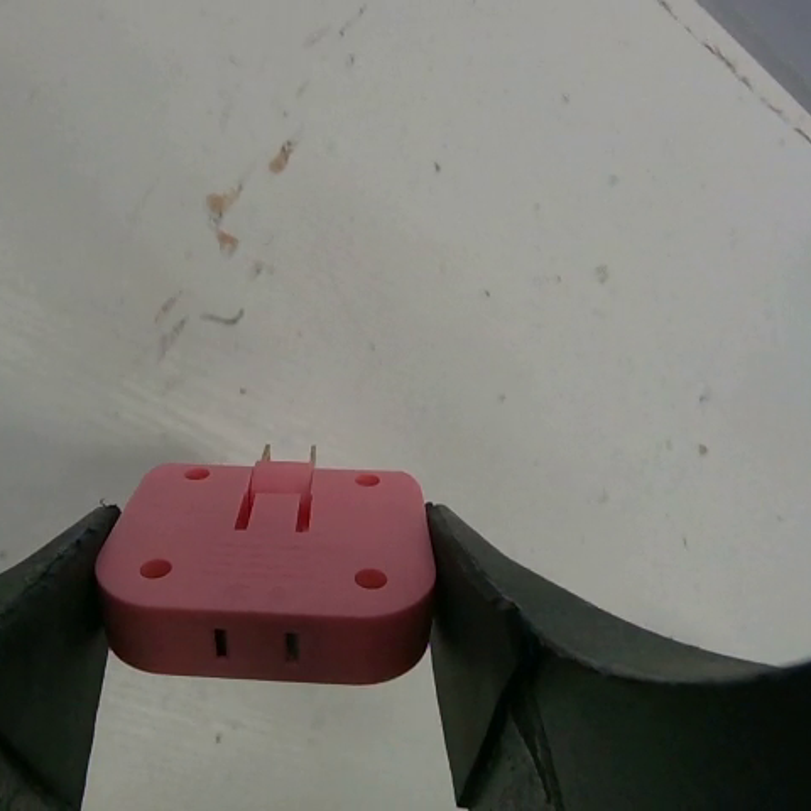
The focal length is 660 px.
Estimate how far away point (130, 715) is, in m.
0.23
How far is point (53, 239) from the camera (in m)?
0.22
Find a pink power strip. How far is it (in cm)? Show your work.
Pixel: (272, 570)
Opposite edges: (99, 558), (434, 575)
Size in the image = √((434 − 99)² + (575 − 558)²) = 335 px
True size ≈ 6.2 cm
Depth = focal length × true size ÷ size in the image = 660 × 6.2 ÷ 335 = 12.2 cm
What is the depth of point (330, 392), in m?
0.26
